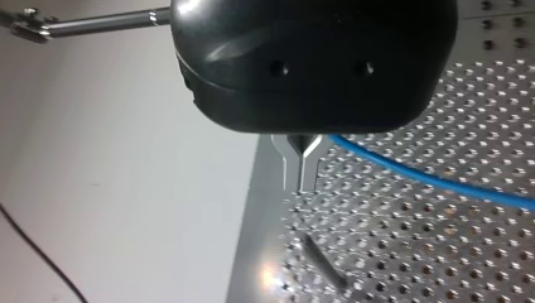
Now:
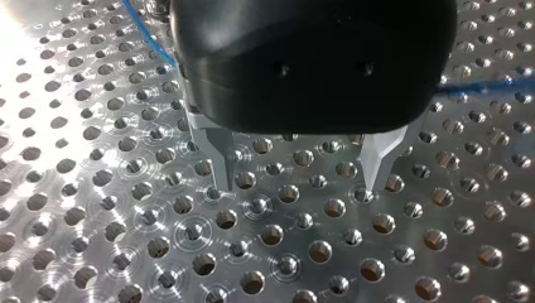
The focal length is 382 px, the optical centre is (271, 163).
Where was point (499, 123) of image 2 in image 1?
out of view
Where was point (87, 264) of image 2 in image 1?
out of view
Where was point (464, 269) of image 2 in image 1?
out of view
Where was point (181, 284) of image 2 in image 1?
out of view
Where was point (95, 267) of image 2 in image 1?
out of view
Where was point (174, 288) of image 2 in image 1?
out of view
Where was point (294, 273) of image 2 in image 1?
out of view
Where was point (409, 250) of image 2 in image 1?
out of view
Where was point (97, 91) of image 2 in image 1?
out of view
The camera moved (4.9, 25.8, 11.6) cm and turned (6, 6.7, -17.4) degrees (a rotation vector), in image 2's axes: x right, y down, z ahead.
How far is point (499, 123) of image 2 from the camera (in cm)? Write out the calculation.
Same point in image 1: out of view, so can't triangulate
Depth by eye ≈ 18.2 cm
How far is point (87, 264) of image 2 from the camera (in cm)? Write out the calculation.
Same point in image 1: out of view, so can't triangulate
Depth by eye ≈ 15.1 cm
